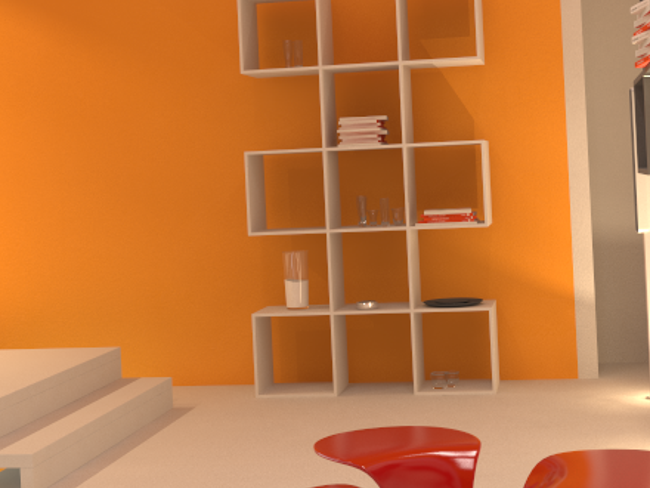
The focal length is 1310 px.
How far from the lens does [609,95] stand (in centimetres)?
699

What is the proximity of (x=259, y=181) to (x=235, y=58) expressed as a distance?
2.25ft

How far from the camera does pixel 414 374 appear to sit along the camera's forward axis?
6.37m

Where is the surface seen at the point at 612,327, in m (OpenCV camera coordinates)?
(1.55, 0.45, 7.07)

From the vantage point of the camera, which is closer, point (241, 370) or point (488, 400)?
point (488, 400)

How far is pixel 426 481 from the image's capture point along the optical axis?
301 cm

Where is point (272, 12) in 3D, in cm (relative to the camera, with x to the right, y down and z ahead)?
(-27, -121, 679)

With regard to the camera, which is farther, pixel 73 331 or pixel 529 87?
pixel 73 331

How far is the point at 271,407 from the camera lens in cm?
625

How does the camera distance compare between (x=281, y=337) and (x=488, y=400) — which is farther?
(x=281, y=337)

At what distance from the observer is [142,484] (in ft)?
15.8

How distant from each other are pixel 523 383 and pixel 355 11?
207cm

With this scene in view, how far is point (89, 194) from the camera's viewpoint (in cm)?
703

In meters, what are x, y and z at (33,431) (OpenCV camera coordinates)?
(-1.13, 0.72, 5.14)

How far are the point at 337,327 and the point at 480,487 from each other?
2.10 metres

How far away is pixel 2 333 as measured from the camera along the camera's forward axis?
7172 millimetres

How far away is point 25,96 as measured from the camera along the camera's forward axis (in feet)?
23.2

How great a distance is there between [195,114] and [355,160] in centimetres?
89

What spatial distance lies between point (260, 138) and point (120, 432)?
190 cm

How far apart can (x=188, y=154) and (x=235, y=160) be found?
0.26m

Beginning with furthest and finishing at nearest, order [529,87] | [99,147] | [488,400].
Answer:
[99,147]
[529,87]
[488,400]

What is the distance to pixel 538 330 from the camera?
6.65 metres

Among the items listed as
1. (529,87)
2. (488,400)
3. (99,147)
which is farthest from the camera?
(99,147)
